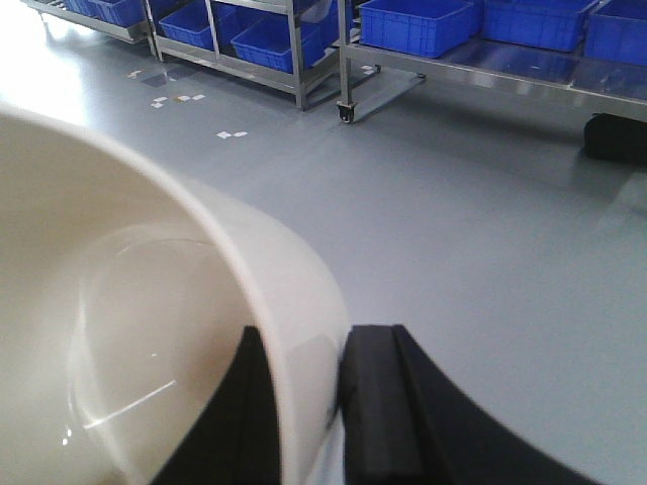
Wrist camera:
further back: the point at 213,170 or the point at 144,122: The point at 144,122
direct distance the point at 171,58–the point at 538,31: 2.21m
the point at 620,271 distance to camera: 1.50m
the point at 171,58 depth value: 3.22m
the point at 538,31 camera depth: 2.00m
depth of the point at 252,284: 0.10m
